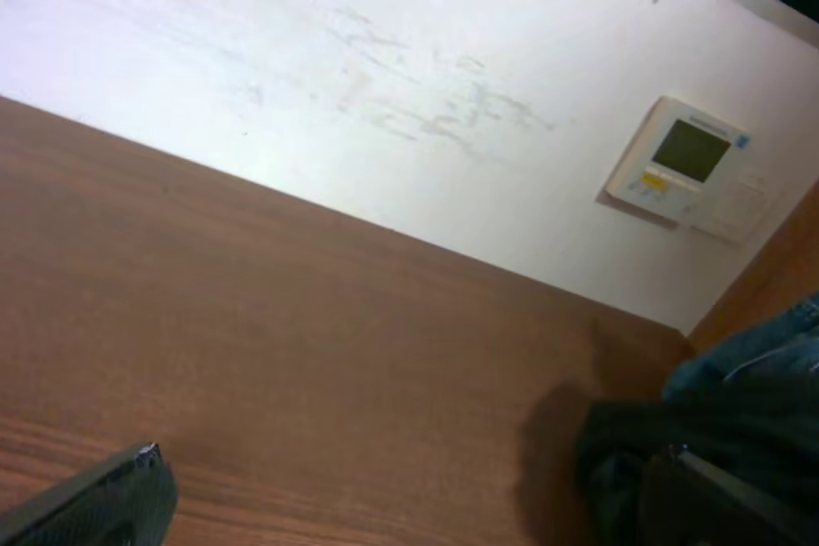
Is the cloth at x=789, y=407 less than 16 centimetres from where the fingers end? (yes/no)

No

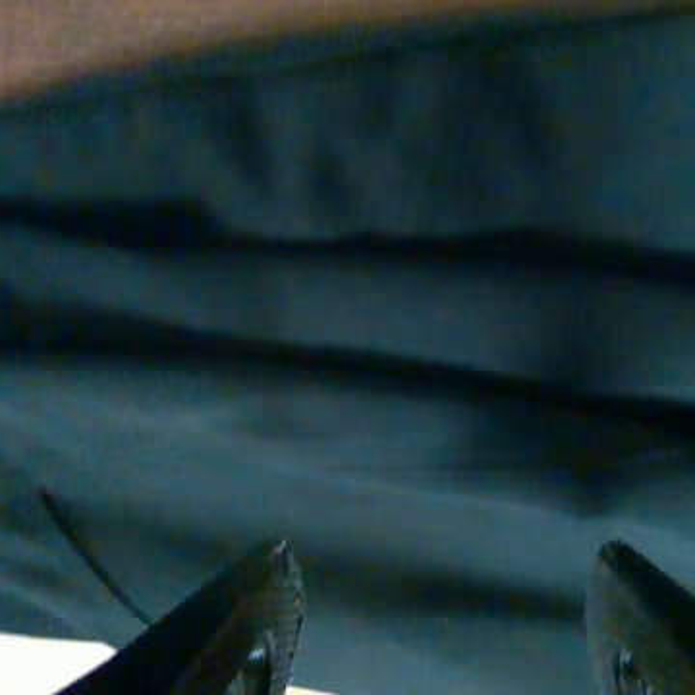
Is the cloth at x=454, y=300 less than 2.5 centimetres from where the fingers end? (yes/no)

No

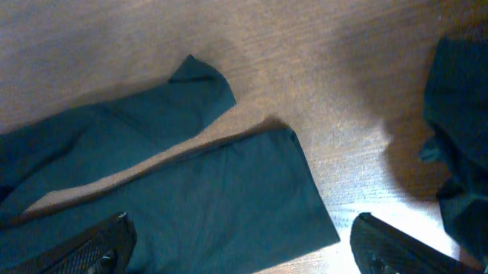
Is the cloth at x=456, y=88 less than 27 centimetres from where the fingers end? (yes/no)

Yes

